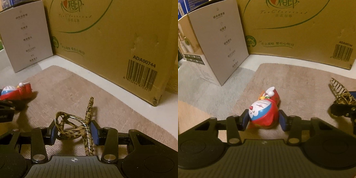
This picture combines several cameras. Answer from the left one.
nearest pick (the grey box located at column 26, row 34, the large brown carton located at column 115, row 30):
The large brown carton
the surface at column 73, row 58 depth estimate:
30.9cm
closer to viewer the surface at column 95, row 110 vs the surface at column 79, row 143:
The surface at column 79, row 143
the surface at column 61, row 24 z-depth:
26.2cm
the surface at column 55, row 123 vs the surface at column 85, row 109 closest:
The surface at column 55, row 123
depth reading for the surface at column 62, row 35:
28.5cm
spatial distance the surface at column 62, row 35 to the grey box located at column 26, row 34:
9.8cm
